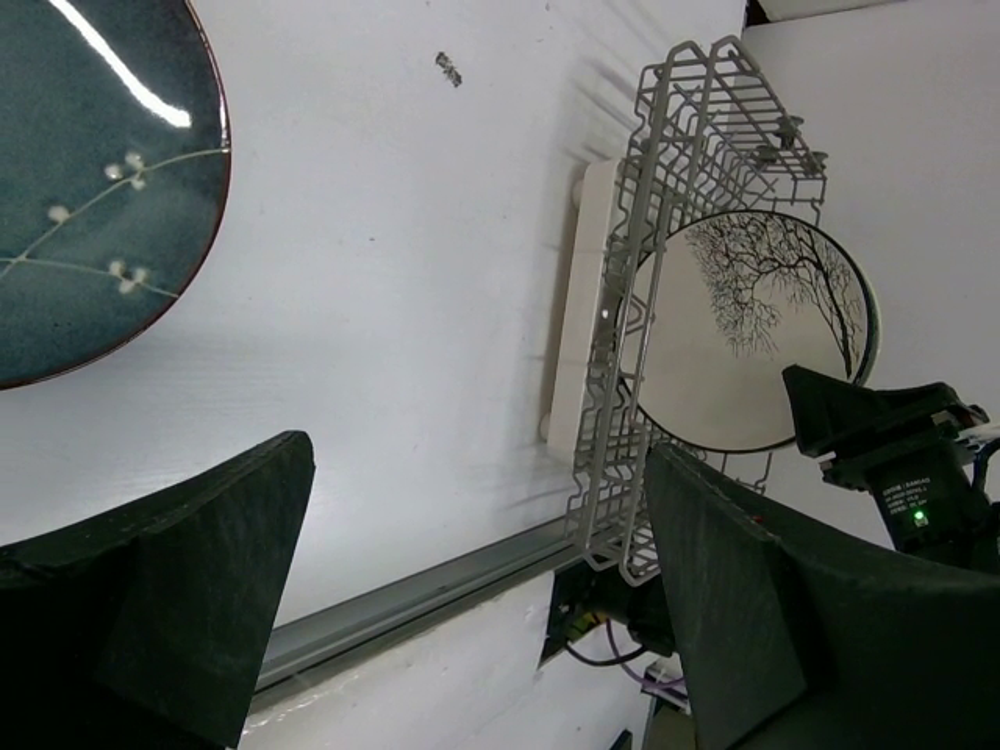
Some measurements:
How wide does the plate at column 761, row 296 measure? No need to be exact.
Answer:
18 centimeters
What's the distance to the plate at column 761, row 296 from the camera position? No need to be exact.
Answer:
54 centimeters
